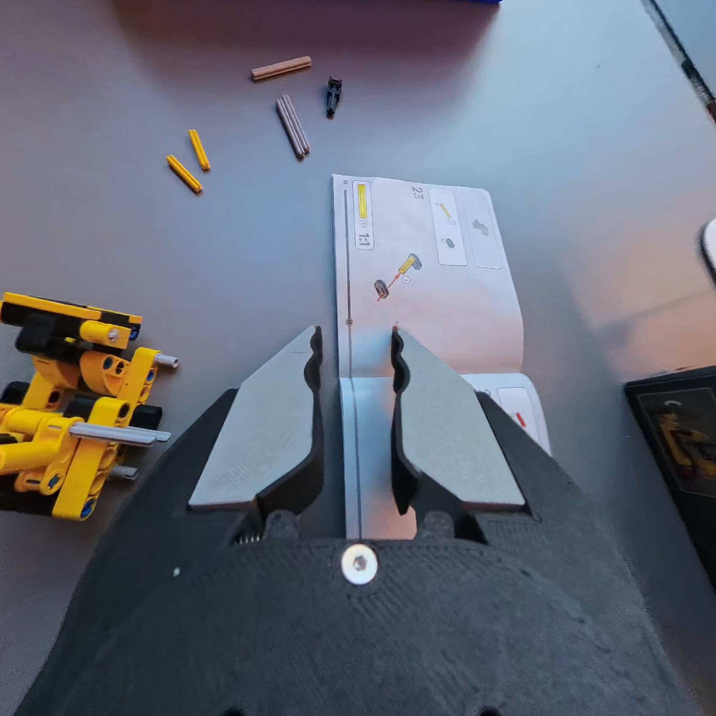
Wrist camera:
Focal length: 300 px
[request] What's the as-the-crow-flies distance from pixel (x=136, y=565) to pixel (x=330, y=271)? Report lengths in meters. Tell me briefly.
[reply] Roughly 0.141 meters in a straight line.
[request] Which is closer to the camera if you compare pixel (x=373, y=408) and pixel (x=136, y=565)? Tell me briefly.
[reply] Pixel (x=136, y=565) is in front.
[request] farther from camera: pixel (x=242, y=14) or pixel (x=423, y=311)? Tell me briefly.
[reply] Pixel (x=242, y=14).
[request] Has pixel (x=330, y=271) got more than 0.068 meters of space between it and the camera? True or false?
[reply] True.
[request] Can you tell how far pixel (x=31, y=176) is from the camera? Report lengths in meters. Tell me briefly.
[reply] Pixel (x=31, y=176) sits about 0.148 meters away.
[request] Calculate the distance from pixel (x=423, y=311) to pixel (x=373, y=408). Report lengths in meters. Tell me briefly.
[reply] Best guess: 0.060 meters.
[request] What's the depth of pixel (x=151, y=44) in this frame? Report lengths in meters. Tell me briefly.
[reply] Around 0.177 meters.
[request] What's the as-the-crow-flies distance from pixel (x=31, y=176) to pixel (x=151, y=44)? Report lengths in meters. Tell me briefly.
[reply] Just about 0.108 meters.
